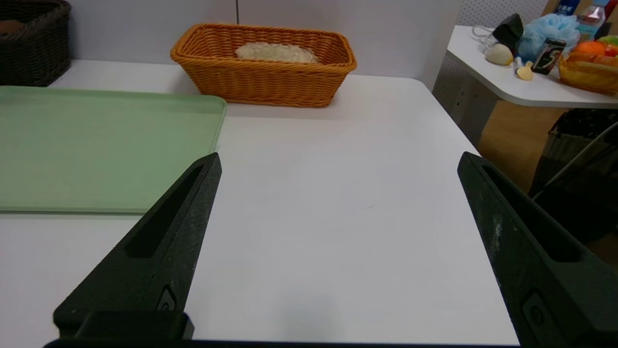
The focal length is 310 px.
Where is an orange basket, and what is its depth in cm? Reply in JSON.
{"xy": [286, 83], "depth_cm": 51.0}
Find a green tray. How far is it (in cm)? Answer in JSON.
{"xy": [99, 146], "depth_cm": 42.0}
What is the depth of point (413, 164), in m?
0.454
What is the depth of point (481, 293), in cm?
30.0
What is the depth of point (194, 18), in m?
0.603
